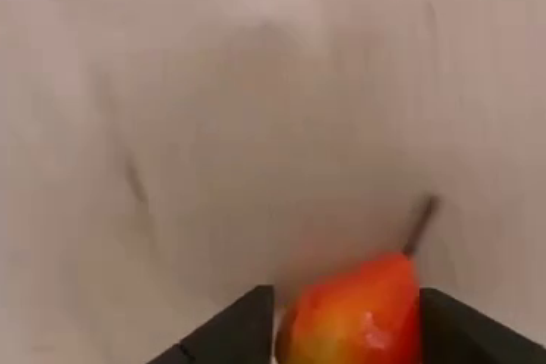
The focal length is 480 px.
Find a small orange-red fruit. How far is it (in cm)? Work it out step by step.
Location: (351, 351)
Endpoints: (299, 295), (419, 310)
Size in pixels = sqrt((419 - 299)**2 + (310 - 295)**2) = 121 px
Physical size ~ 2.5 cm
Depth = focal length * physical size / size in pixels = 480 * 2.5 / 121 = 9.9 cm
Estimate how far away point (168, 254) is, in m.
0.106
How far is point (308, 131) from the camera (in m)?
0.100
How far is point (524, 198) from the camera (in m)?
0.105
